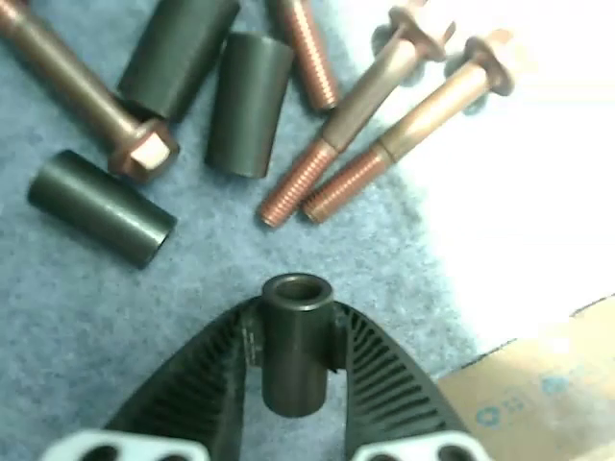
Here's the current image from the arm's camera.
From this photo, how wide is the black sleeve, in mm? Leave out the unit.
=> 18
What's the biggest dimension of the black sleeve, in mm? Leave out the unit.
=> 39
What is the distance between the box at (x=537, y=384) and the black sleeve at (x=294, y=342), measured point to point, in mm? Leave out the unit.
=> 80
